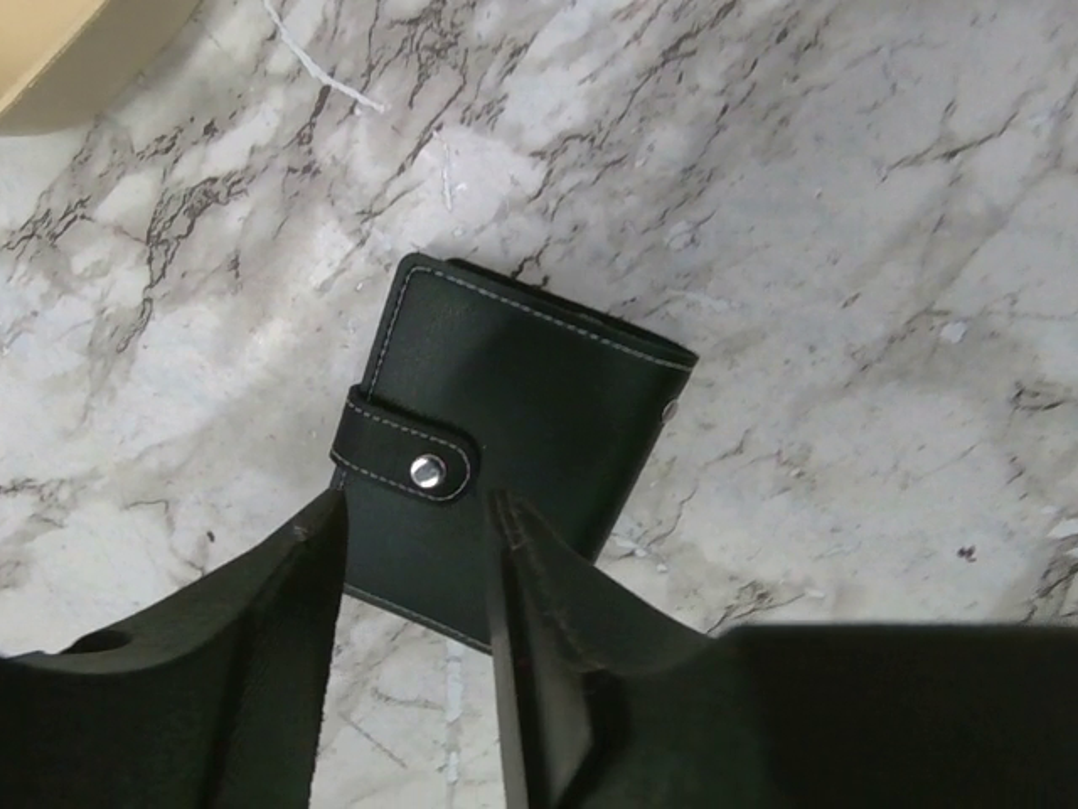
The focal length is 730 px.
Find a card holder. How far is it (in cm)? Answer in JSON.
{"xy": [516, 391], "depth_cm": 19.0}
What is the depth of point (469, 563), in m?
0.208
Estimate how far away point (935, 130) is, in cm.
17.0
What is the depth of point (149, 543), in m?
0.244
